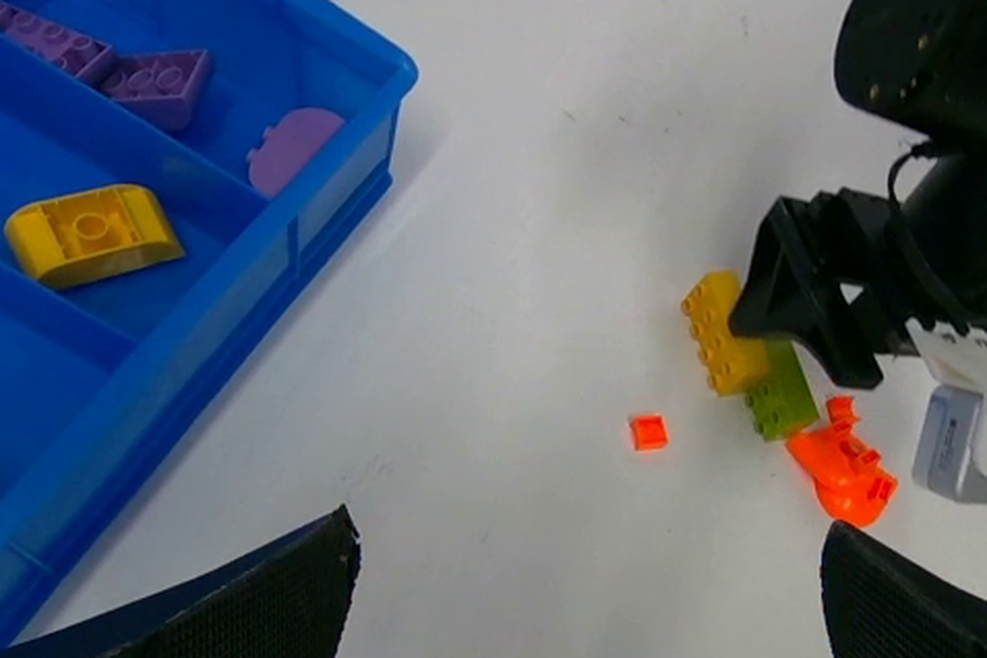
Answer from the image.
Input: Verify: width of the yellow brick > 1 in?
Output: Yes.
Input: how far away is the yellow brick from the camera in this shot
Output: The yellow brick sits about 13.9 in away.
